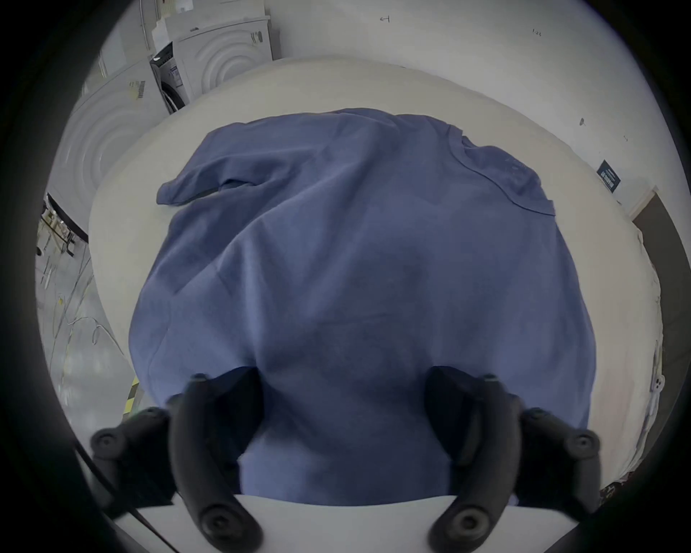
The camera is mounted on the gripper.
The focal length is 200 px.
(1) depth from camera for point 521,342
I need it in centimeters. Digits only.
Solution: 10.8
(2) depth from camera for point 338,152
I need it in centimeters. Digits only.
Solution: 17.4
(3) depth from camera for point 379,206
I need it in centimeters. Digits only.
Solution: 14.6
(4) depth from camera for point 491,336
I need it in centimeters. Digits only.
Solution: 11.0
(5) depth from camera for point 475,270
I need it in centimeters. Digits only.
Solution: 12.8
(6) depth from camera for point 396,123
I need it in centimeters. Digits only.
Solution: 20.6
